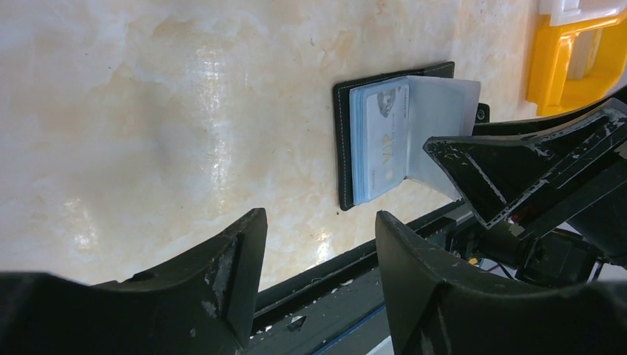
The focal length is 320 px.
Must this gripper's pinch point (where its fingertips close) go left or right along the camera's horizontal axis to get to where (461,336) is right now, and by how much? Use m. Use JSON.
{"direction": "right", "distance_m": 0.027}

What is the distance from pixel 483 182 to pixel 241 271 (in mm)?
193

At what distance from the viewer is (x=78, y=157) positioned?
0.474ft

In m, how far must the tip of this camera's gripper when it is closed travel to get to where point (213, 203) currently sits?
0.079

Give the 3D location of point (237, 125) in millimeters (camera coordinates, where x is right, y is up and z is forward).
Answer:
(-48, 31, 191)

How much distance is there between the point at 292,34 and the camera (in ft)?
0.647

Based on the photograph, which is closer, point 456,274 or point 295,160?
point 456,274

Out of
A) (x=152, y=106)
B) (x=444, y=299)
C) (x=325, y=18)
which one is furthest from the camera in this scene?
(x=325, y=18)

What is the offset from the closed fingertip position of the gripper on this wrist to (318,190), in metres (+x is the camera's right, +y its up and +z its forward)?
(0.000, 0.009, 0.101)

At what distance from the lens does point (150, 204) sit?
0.562ft

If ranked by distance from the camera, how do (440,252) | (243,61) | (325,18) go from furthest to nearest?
(325,18) → (243,61) → (440,252)

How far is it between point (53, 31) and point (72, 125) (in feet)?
0.124

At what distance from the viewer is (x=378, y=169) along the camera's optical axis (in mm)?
273

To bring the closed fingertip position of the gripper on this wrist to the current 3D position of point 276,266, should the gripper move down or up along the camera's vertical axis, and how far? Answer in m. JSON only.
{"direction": "down", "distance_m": 0.049}

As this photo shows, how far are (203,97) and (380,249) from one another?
0.399ft

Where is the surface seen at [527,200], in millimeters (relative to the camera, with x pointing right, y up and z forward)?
(136, -15, 206)

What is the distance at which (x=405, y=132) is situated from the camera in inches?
11.14

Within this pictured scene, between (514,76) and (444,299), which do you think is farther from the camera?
(514,76)

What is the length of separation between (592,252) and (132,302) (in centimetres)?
48.5

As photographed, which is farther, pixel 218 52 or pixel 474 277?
pixel 218 52

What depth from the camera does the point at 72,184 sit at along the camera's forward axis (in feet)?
0.479

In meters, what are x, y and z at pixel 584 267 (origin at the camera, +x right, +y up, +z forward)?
(0.313, -0.106, 0.372)

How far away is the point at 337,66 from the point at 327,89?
0.057 feet

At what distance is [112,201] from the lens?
159mm

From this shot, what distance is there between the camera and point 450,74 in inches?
12.38

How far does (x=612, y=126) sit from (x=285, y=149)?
180mm

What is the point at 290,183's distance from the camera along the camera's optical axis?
0.755 feet
